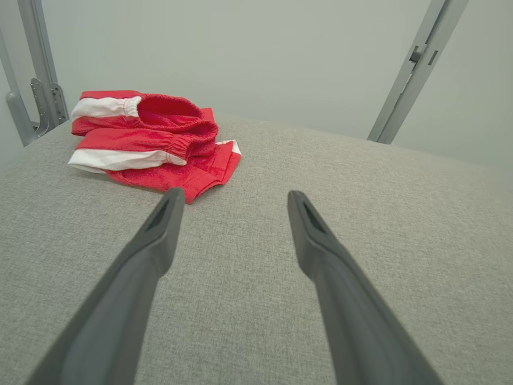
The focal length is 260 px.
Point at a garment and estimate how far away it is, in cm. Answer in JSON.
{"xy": [148, 143], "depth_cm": 24.7}
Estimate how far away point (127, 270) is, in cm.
7.0
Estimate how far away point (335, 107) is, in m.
0.703
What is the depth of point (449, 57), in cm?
59.8
